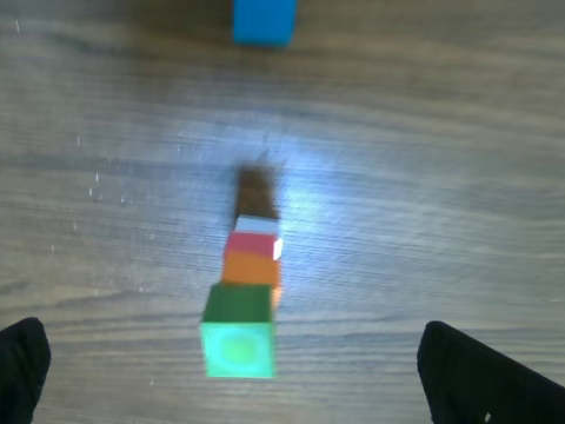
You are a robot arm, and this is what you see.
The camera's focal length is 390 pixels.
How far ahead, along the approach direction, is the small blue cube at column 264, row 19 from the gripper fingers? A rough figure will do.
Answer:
120 millimeters
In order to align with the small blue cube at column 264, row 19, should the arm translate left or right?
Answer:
Right
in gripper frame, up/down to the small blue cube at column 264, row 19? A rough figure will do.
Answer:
70 millimeters up
